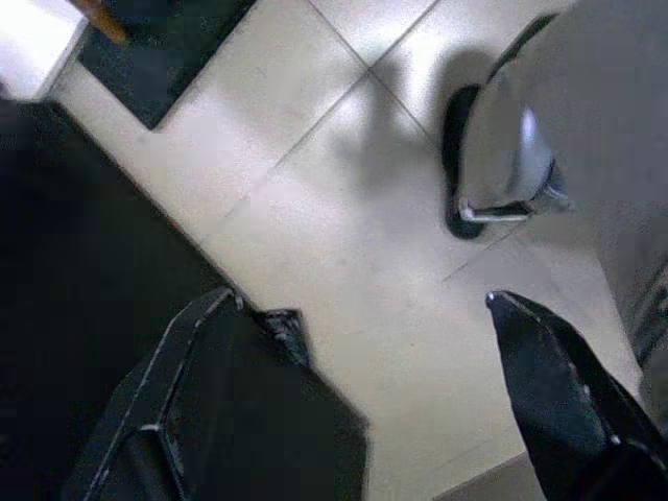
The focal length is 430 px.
(1) Point to a tiled floor, then give the depth in metres.
Solution: (344, 240), 0.65 meters
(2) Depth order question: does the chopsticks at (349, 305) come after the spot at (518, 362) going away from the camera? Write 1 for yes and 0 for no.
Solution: can't see any chopsticks
(3) How far is the spot at (582, 372) from where the picture was taken? Report lengths in metres. Leave out the unit.
Solution: 0.08
